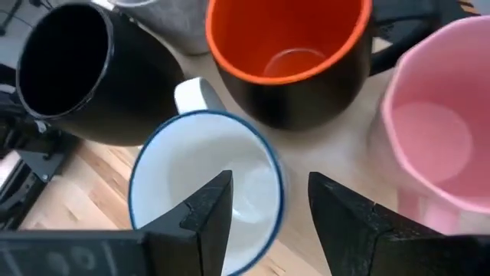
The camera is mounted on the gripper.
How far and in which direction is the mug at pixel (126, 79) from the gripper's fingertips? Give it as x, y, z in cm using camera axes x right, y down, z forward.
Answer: [-8.8, -5.7, 5.0]
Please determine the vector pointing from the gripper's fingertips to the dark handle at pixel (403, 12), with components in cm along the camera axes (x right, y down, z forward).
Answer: [7.2, -8.5, 2.1]
